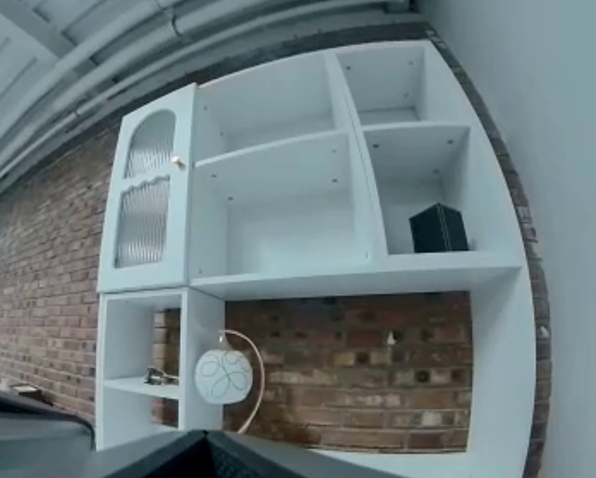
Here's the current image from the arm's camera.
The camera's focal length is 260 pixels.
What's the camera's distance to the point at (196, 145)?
691 mm
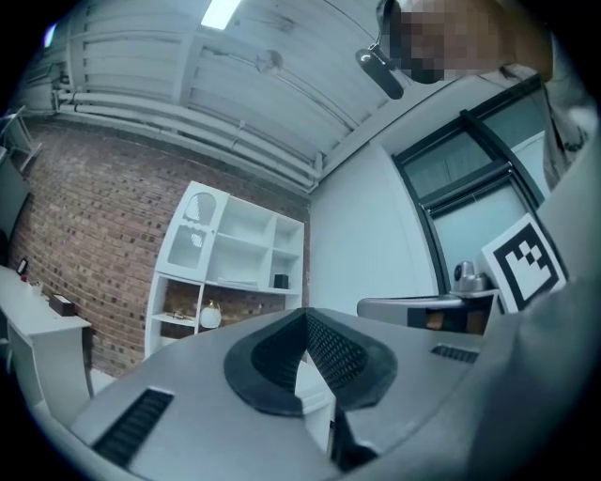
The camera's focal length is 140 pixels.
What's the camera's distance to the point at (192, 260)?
705 mm
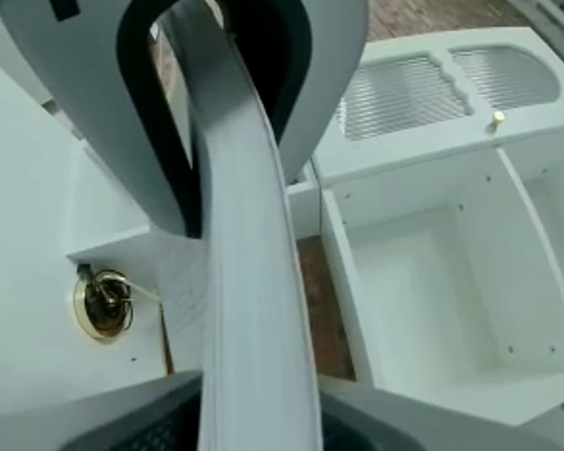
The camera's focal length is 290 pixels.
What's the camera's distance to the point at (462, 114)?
462 mm
